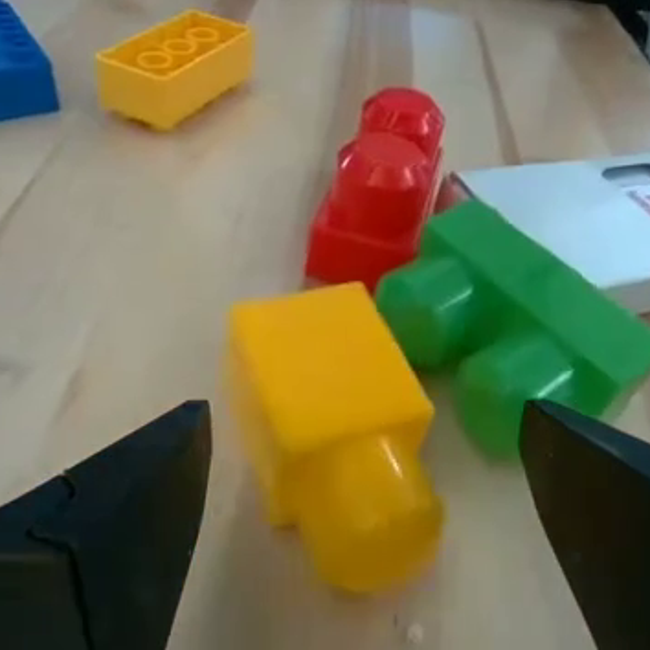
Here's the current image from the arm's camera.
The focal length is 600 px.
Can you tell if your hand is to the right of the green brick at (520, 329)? no
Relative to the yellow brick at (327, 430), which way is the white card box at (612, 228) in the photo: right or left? right
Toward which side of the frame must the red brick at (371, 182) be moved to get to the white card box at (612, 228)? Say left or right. right
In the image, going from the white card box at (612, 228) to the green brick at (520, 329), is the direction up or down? down
